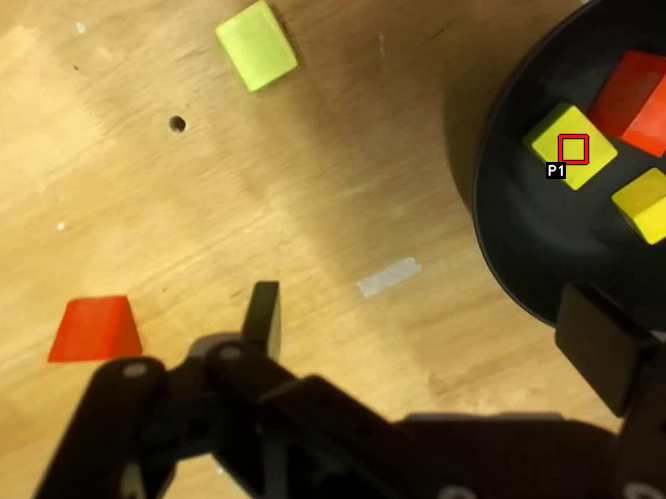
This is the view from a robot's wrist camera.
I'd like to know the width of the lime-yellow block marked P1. About 39 mm.
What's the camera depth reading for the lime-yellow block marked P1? About 268 mm from the camera.
